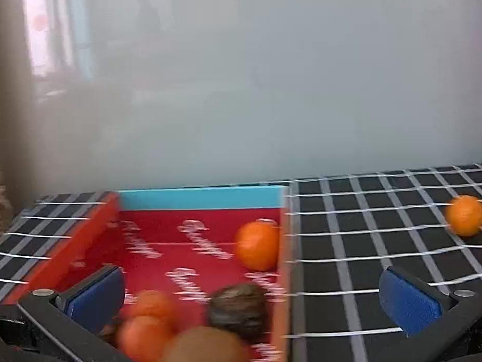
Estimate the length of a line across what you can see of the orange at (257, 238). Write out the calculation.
True span ≈ 4.2 cm
Edge pixels: (257, 220), (257, 271)
Span in pixels = 271 − 220 = 51 px
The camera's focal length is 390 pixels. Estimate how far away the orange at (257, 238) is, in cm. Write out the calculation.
Depth = focal length × true span / span in pixels = 390 × 4.2 / 51 = 32.1 cm
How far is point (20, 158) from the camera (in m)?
0.56
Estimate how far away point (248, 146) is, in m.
0.54
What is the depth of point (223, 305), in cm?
24.0
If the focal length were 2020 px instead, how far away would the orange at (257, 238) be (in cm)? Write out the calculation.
Depth = focal length × true span / span in pixels = 2020 × 4.2 / 51 = 166.4 cm
